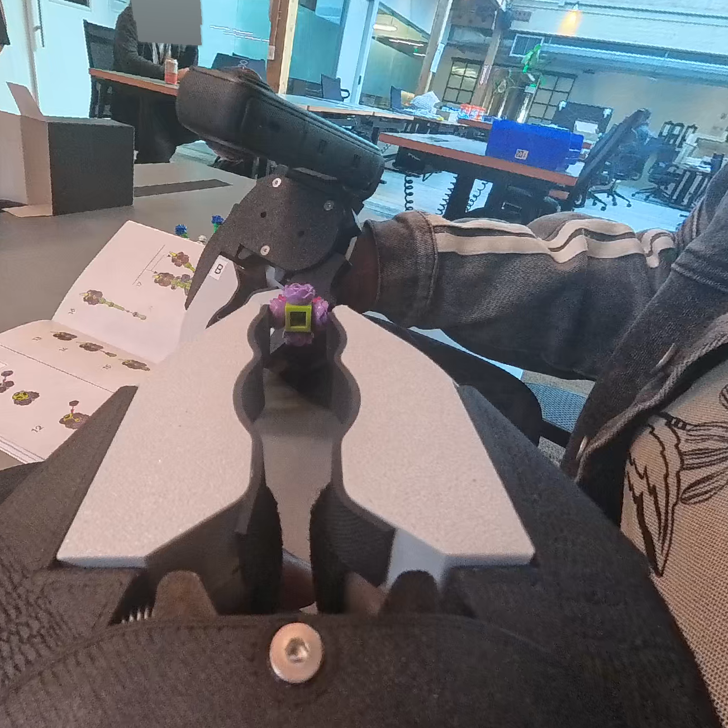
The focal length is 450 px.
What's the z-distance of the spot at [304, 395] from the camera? 11.9 inches.
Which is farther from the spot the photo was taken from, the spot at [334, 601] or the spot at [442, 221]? The spot at [442, 221].
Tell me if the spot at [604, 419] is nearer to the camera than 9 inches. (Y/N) N.
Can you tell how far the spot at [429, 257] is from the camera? 12.0 inches.
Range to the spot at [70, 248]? 16.1 inches.
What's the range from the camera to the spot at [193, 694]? 1.8 inches.
